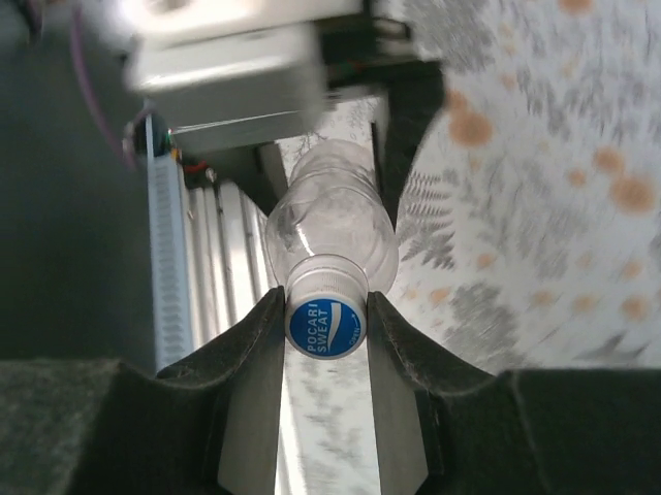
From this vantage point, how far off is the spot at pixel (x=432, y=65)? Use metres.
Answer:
0.139 m
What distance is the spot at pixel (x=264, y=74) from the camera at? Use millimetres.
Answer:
87 mm
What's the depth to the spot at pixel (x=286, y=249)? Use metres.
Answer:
0.176 m
